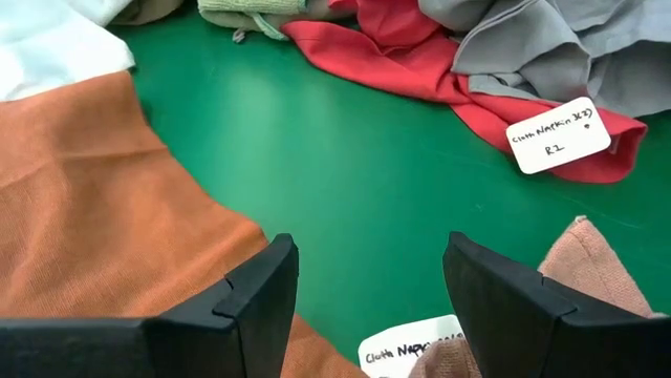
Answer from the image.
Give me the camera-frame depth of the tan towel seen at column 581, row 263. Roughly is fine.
182 mm
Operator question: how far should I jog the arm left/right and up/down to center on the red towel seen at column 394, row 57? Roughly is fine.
right 36 mm and up 65 mm
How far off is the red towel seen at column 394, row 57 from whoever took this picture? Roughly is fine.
279 mm
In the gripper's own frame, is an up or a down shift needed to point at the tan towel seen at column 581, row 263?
down
